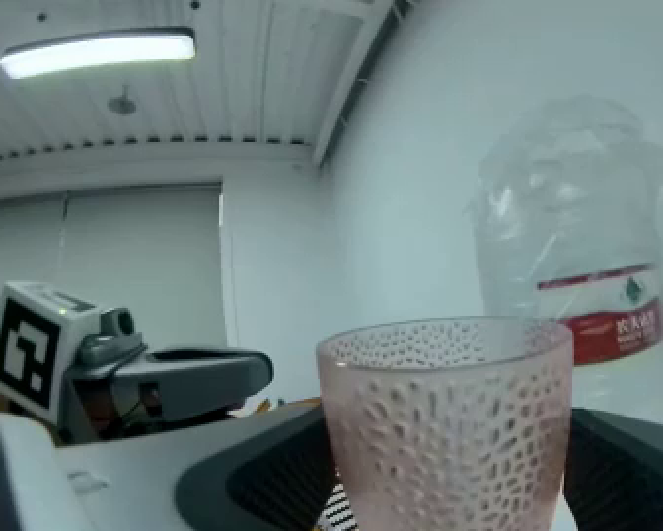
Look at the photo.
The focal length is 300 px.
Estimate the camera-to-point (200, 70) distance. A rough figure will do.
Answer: 2.1 m
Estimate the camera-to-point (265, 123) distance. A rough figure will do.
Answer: 2.8 m
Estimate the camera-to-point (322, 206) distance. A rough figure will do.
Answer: 3.2 m
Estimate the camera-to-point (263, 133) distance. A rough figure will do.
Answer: 3.0 m
